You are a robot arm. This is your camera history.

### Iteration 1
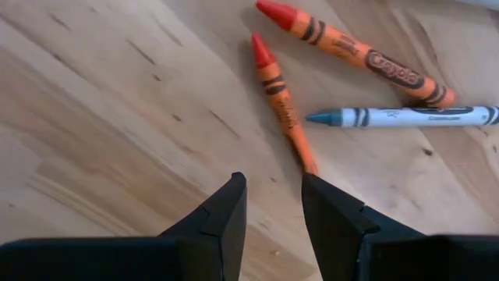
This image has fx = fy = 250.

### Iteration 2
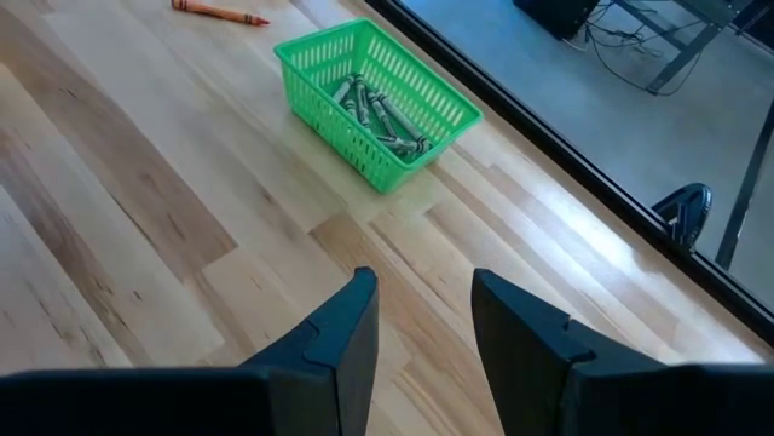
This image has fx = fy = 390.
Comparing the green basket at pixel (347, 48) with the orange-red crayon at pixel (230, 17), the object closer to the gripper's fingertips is the green basket.
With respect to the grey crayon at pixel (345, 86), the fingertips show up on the right side of the frame.
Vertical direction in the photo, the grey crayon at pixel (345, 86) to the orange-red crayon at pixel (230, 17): up.
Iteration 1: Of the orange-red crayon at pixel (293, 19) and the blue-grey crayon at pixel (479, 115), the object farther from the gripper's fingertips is the blue-grey crayon.
